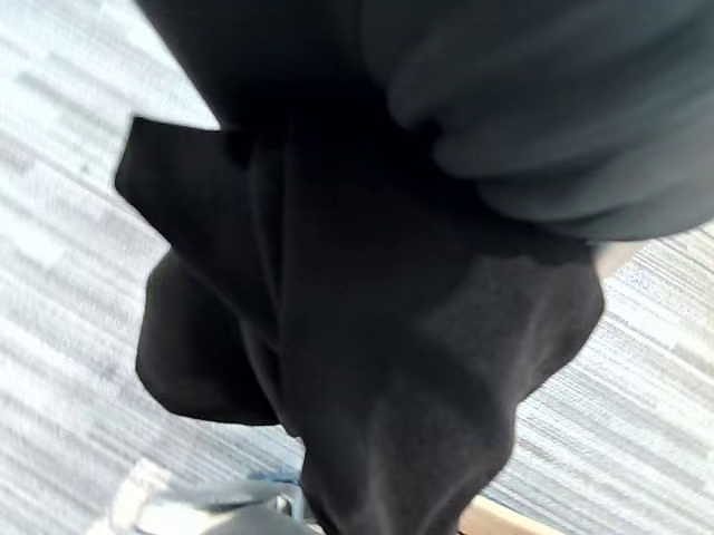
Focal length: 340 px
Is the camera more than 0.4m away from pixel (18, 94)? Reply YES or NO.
YES

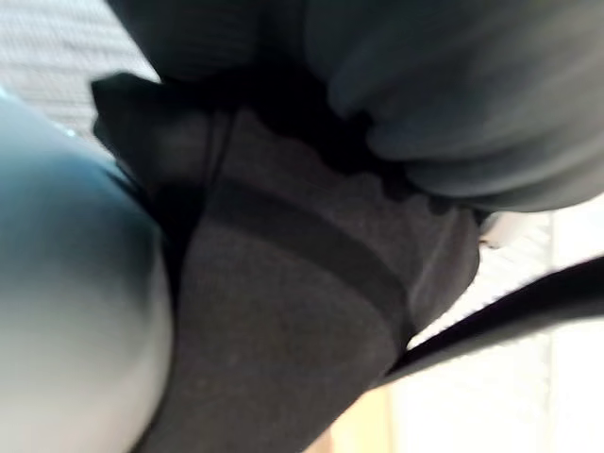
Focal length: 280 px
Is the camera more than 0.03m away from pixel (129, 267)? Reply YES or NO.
YES

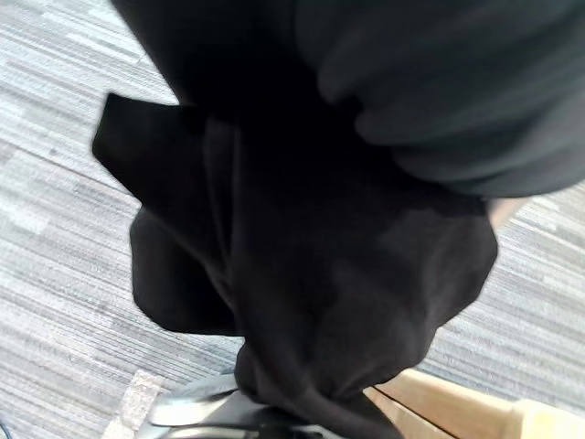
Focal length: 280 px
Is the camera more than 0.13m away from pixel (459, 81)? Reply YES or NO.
NO

